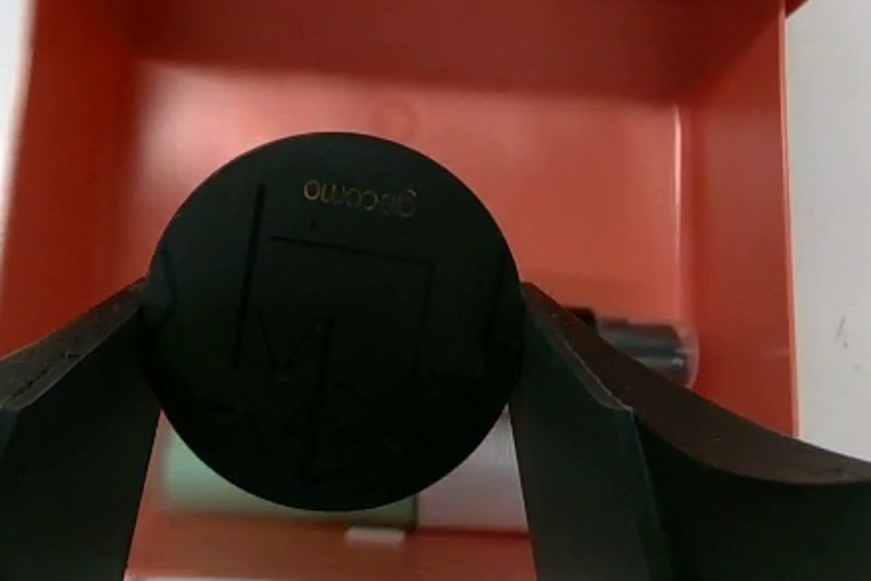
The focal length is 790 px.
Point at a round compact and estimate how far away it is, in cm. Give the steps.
Pixel: (333, 313)
Opposite edges: (332, 135), (332, 509)
Apparent span = 509 - 135 = 374 px
Physical span: about 5.7 cm
Depth = focal length * physical span / apparent span = 790 * 5.7 / 374 = 12.0 cm
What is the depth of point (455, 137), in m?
0.239
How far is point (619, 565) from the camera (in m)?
0.079
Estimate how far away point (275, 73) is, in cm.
24.3
